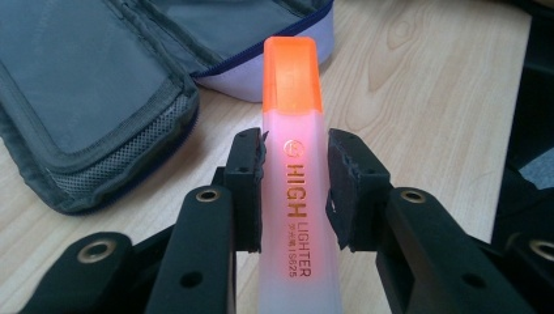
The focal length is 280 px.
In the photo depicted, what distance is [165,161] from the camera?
15.8 cm

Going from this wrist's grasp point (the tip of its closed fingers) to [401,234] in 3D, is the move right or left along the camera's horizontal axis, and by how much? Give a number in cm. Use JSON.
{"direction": "right", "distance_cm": 2.0}

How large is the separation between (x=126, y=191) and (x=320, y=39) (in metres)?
0.158

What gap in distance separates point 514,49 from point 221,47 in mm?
256

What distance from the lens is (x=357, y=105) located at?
0.678 feet

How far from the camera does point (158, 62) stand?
0.167 meters

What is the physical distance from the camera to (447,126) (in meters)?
0.203

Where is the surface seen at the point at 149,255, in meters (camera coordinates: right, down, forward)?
(-0.031, 0.024, 0.068)

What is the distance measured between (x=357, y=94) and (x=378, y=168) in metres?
0.143

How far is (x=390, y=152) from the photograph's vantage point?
0.617ft

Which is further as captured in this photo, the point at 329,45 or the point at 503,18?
the point at 503,18

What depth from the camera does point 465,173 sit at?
0.604 ft

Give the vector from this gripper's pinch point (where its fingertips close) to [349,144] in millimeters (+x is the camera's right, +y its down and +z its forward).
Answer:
(14, -6, -16)

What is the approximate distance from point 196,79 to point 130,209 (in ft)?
0.289

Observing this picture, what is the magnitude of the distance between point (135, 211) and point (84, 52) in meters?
0.106

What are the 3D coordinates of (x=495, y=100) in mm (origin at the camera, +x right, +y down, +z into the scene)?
(170, -44, 218)

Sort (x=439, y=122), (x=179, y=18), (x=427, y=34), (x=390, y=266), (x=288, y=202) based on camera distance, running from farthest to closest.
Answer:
(x=427, y=34), (x=179, y=18), (x=439, y=122), (x=288, y=202), (x=390, y=266)

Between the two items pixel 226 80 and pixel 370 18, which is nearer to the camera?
pixel 226 80

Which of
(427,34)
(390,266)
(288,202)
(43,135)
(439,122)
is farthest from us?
(427,34)

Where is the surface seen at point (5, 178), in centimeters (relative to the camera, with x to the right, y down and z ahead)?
(-15.5, 1.2, 16.1)

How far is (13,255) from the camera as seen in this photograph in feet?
0.467

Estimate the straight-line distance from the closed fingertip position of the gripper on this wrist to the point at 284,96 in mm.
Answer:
28

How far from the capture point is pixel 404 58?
236 millimetres

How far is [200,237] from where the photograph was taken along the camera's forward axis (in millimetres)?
61

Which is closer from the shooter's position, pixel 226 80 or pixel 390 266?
pixel 390 266

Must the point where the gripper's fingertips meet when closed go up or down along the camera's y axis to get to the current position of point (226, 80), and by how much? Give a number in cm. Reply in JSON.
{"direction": "up", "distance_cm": 5.1}

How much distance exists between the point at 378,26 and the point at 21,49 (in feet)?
0.885
